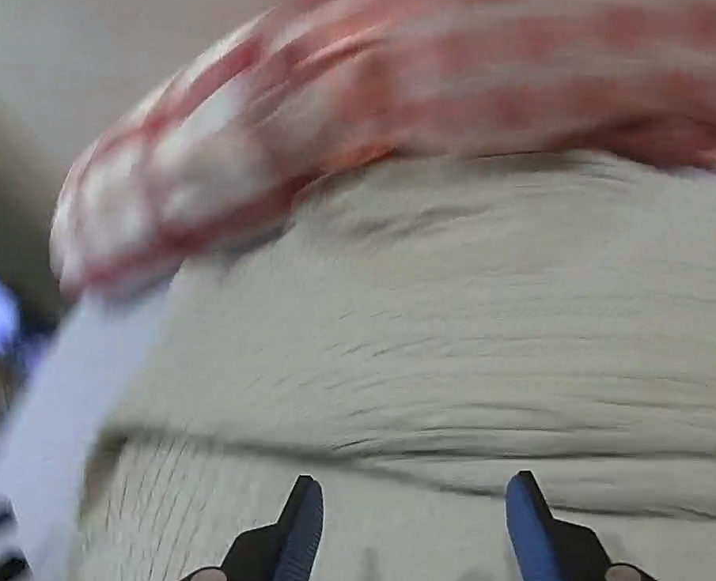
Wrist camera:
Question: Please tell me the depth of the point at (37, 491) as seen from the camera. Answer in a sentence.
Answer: The camera is 32.6 centimetres from the point at (37, 491).

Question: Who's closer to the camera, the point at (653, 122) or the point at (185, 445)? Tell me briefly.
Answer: The point at (653, 122), it seems.

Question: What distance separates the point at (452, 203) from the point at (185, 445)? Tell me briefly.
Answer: Around 21.5 centimetres.

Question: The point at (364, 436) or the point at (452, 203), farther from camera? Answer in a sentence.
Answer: The point at (452, 203) is further.

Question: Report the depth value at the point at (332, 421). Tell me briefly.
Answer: 22.5 centimetres or so.

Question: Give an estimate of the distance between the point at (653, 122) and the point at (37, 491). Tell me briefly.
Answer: Close to 51.1 centimetres.

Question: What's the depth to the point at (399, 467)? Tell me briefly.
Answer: Somewhere near 19.1 centimetres.

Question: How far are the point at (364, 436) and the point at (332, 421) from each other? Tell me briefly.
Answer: Somewhere around 2.1 centimetres.

